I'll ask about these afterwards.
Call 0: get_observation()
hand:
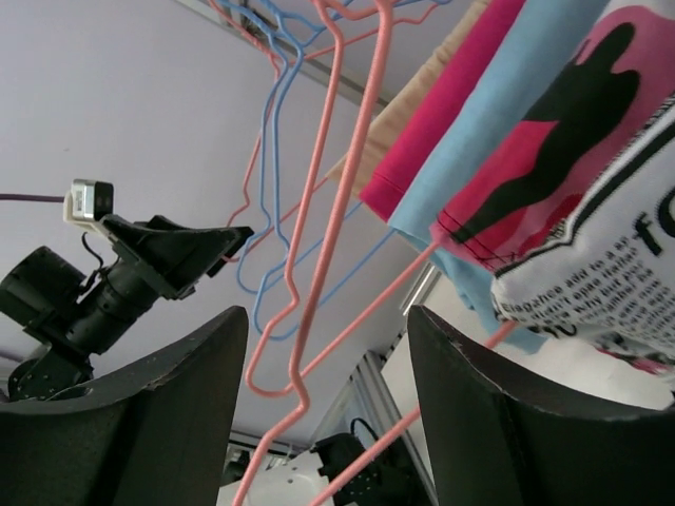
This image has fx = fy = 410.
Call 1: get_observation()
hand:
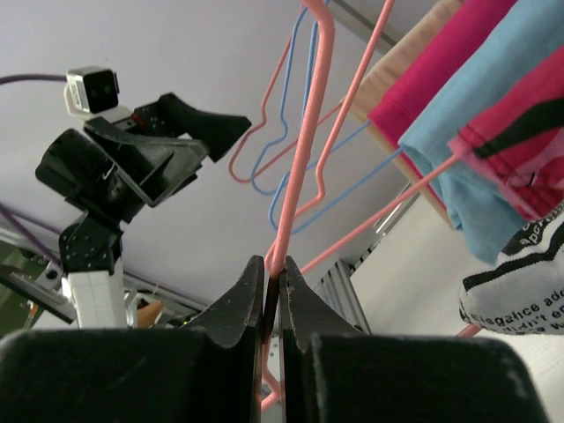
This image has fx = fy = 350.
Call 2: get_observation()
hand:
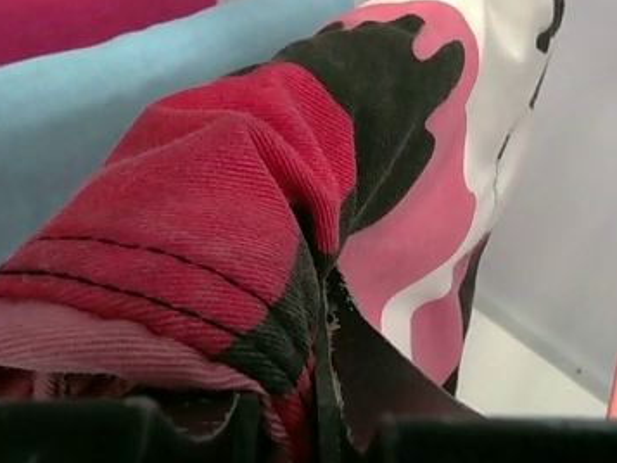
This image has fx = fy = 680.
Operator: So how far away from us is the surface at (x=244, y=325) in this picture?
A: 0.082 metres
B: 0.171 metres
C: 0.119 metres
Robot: A
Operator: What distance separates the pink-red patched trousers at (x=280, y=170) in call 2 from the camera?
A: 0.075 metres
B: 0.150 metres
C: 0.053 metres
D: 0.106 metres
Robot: D
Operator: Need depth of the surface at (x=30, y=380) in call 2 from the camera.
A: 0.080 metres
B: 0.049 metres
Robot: A
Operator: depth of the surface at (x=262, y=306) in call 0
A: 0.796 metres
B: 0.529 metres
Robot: A
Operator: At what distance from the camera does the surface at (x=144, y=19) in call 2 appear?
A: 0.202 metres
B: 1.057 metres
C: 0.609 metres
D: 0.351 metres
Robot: D
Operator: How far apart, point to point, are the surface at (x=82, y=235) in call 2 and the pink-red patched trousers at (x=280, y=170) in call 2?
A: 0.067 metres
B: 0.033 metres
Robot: B
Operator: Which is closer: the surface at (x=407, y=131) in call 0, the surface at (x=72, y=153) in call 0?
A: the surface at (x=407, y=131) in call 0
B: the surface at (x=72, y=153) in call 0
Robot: A
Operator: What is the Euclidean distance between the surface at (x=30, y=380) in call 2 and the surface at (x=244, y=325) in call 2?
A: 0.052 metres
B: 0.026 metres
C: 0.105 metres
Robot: B
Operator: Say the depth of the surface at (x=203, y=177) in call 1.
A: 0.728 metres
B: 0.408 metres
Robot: A
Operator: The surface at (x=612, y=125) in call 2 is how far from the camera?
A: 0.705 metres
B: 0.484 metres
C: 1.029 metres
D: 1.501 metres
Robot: B
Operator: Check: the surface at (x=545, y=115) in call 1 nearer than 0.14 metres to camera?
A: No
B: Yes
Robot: A
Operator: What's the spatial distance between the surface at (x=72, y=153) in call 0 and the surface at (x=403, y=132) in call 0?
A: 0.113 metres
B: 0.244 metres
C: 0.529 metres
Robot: C
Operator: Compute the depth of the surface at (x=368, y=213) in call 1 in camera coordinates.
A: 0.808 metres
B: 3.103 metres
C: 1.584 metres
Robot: A
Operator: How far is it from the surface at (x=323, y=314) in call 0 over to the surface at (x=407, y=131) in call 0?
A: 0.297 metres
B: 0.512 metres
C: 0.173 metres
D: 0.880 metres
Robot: B
